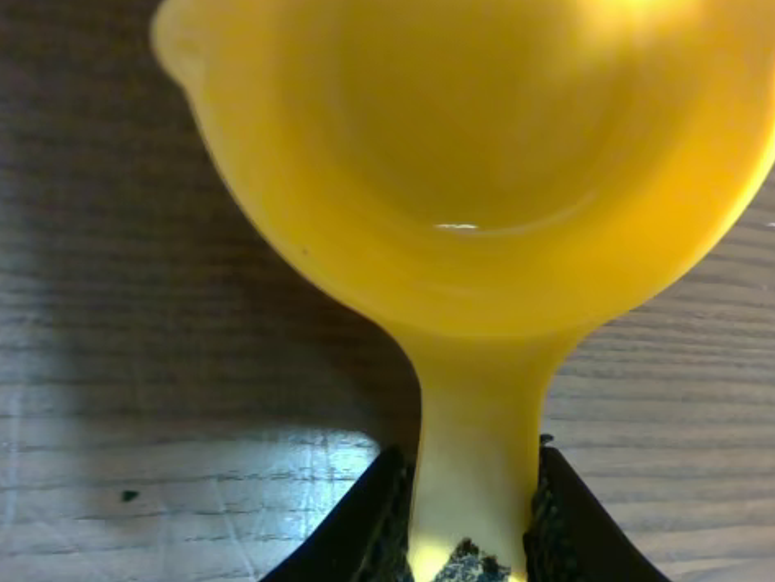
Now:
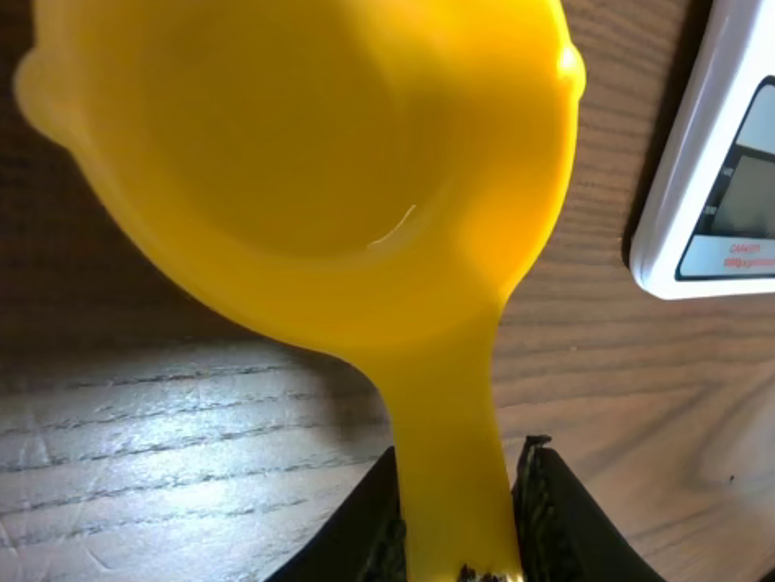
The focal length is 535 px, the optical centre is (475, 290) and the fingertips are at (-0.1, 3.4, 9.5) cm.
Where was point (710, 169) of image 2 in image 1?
out of view
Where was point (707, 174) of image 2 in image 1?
out of view
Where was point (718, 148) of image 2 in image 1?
out of view
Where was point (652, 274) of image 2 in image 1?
out of view
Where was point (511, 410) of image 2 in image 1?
[737, 531]
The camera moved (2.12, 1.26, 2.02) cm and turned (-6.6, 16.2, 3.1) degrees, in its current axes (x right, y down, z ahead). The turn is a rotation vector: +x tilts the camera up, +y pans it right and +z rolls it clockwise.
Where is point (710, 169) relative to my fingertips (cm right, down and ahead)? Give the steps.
In image 1: out of view, so can't triangulate
Estimated depth ≈ 13.2 cm
Right of the camera = (x - centre x) × depth / focal length = (710 - 475) × 13.2 / 535 = 5.8 cm
Down from the camera = (y - centre y) × depth / focal length = (169 - 290) × 13.2 / 535 = -3.0 cm
Offset = (right, down, depth) - fingertips = (5.8, -3.0, 13.2) - (-0.1, 3.4, 9.5) = (5.9, -6.4, 3.7) cm
Between the fingers? no
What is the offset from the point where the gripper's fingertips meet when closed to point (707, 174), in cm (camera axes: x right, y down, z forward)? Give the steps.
In image 1: out of view, so can't triangulate
Estimated depth ≈ 13.3 cm
Right of the camera = (x - centre x) × depth / focal length = (707 - 475) × 13.3 / 535 = 5.8 cm
Down from the camera = (y - centre y) × depth / focal length = (174 - 290) × 13.3 / 535 = -2.9 cm
Offset = (right, down, depth) - fingertips = (5.8, -2.9, 13.3) - (-0.1, 3.4, 9.5) = (5.9, -6.3, 3.8) cm
Between the fingers? no
